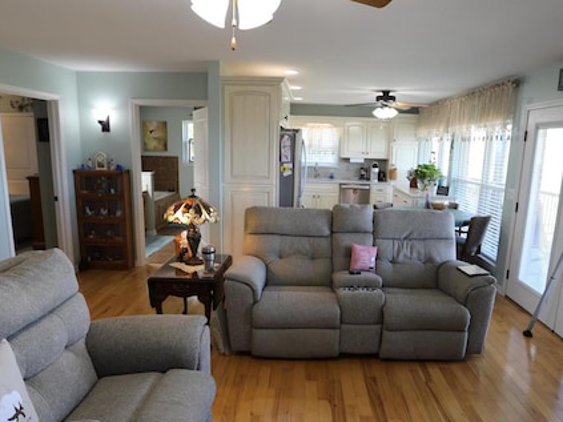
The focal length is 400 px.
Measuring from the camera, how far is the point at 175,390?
5.67ft

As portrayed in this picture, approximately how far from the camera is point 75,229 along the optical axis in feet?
16.8

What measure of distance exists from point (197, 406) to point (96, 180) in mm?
4116

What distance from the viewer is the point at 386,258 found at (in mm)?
3407

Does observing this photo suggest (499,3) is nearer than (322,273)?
Yes

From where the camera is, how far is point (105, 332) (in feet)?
6.73

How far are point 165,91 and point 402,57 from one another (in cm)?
284

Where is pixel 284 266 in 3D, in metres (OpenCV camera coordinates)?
(0.03, 0.48, 3.39)

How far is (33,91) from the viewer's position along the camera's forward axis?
14.3ft

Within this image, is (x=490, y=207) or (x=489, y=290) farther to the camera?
(x=490, y=207)

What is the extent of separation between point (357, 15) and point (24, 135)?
17.1 feet

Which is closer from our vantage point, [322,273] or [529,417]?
[529,417]

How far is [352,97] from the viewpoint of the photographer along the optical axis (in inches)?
262

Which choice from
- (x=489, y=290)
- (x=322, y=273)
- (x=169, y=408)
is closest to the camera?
(x=169, y=408)

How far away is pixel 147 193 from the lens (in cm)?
694

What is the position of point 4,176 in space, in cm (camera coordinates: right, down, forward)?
(-263, -32, 405)

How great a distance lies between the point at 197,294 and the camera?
9.67ft

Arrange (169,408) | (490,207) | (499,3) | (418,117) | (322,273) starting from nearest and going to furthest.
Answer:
1. (169,408)
2. (499,3)
3. (322,273)
4. (490,207)
5. (418,117)

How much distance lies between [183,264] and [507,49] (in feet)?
10.2

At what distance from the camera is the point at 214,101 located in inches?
173

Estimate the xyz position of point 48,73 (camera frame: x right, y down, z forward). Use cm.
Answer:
(-250, -147, 461)

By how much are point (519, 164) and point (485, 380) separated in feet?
7.97

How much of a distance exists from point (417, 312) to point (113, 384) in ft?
6.60
